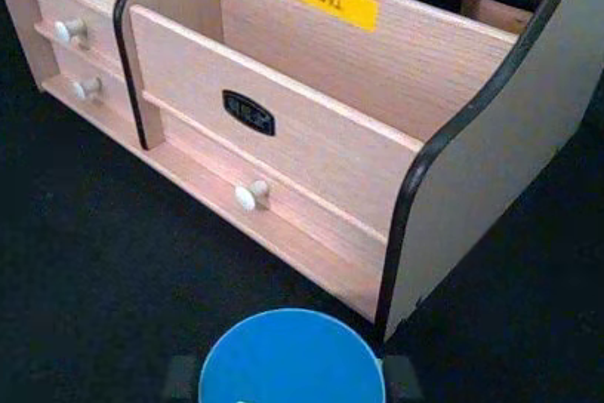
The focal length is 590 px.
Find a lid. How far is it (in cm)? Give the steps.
Location: (290, 378)
Endpoints: (200, 394), (384, 394)
Apparent span = 384 - 200 = 184 px
Real span: about 4.6 cm
Depth = focal length * real span / apparent span = 590 * 4.6 / 184 = 14.8 cm
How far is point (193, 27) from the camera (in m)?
0.304
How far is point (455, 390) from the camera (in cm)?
22.1
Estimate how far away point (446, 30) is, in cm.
22.1
